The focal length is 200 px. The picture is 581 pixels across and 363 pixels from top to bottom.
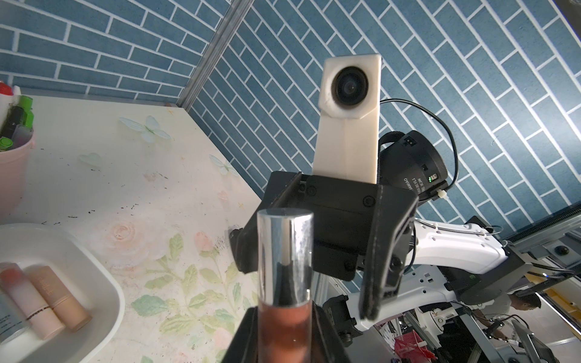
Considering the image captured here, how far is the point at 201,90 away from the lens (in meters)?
0.73

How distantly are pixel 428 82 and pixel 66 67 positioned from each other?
825mm

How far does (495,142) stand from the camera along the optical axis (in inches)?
20.46

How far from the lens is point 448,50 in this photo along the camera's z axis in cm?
49.3

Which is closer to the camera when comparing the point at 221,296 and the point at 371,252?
the point at 371,252

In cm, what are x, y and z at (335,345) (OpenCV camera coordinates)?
(1.7, 4.6, 6.7)

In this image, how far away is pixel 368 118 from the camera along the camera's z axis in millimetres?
129

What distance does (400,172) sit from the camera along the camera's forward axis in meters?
0.20

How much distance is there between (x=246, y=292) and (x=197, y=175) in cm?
32.5

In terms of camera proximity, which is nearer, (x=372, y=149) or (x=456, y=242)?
(x=372, y=149)

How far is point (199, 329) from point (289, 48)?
0.69 metres

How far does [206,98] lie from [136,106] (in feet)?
0.77

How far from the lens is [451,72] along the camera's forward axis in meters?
0.50

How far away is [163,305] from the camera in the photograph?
1.104ft

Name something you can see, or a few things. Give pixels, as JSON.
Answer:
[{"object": "lipstick", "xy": [285, 251]}]

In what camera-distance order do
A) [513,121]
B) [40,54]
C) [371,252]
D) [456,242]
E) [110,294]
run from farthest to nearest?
[513,121] > [40,54] > [456,242] > [110,294] > [371,252]

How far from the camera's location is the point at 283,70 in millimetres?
628

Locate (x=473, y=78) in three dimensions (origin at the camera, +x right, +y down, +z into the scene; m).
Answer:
(0.460, -0.264, 0.495)
